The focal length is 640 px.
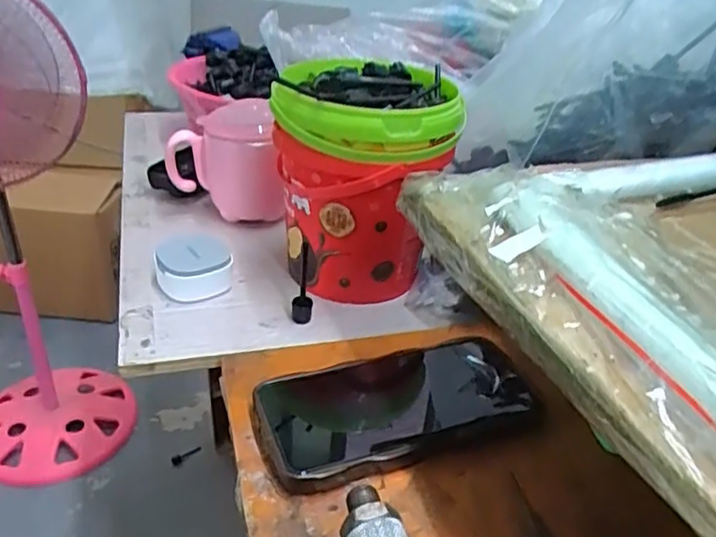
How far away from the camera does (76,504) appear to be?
3.754ft

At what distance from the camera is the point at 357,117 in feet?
1.303

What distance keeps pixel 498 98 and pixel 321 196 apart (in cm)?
17.5

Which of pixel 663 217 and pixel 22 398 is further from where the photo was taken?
pixel 22 398

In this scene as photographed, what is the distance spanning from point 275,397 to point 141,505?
76.8cm

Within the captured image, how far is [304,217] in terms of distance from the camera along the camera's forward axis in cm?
46.2

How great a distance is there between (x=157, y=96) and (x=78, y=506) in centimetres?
90.2

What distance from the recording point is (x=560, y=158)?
1.375 ft

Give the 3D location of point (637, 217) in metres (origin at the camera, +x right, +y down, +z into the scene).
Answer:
(0.142, -0.026, 0.325)

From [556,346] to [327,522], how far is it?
0.506ft

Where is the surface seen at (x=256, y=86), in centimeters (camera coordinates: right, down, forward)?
(-11.0, -19.7, 69.0)

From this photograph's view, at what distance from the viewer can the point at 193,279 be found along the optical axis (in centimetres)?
46.7

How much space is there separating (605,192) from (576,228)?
0.189 feet

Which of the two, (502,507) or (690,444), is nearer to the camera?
(690,444)

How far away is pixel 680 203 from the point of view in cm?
34.7

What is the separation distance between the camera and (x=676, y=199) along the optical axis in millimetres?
348

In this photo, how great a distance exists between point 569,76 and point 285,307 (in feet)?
1.005

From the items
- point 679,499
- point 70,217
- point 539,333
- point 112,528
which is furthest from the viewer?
point 70,217

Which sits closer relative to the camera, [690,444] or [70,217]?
[690,444]

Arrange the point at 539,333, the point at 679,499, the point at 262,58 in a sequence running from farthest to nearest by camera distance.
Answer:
the point at 262,58
the point at 539,333
the point at 679,499

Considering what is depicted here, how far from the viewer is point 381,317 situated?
0.478 metres

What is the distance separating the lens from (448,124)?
1.407 ft

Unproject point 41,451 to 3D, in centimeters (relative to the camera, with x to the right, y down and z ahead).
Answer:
(-61.0, 35.3, 122.8)
